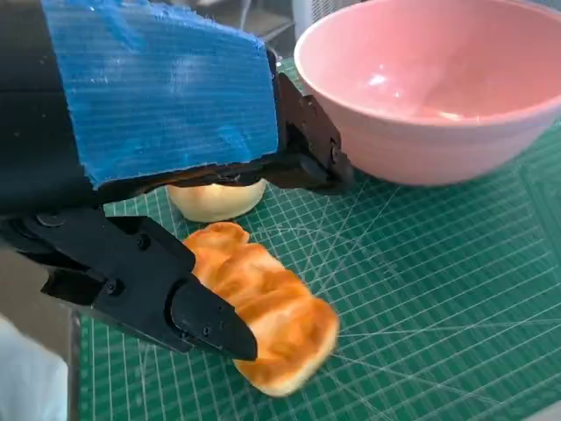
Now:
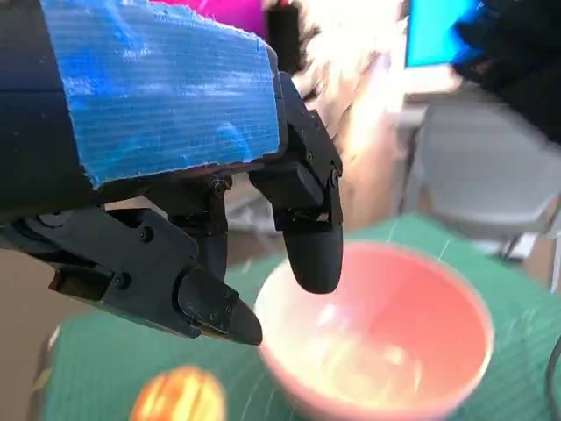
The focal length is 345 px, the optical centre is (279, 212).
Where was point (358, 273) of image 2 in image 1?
[418, 33]
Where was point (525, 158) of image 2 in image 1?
out of view
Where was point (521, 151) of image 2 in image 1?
out of view
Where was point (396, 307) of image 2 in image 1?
[461, 72]
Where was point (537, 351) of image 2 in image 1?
out of view
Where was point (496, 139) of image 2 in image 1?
out of view
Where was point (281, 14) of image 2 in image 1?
out of view
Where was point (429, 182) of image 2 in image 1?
out of view
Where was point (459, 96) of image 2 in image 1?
out of view
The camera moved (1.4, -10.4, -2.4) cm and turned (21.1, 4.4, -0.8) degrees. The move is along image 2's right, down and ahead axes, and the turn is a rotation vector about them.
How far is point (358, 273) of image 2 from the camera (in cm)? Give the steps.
Match in image 1: (418, 33)
Lens distortion: small
With the camera's turn undone = (418, 33) rotated by (-21.1, -4.4, 0.8) degrees = (377, 178)
Parallax in y = 178 − 273 = -95 px
Pixels from centre = 178 − 212 = -34 px
Depth = (focal length × move down − pixels from centre × move ahead) / parallax = (345 × (-10.4) − (-34) × (-2.4)) / (-95) = (-3588 − 81.6) / (-95) = -3669.6 / (-95) = 38.6 cm
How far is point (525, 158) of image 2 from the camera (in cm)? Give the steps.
Match in image 1: out of view, so can't triangulate
Depth by eye ≈ 95.3 cm
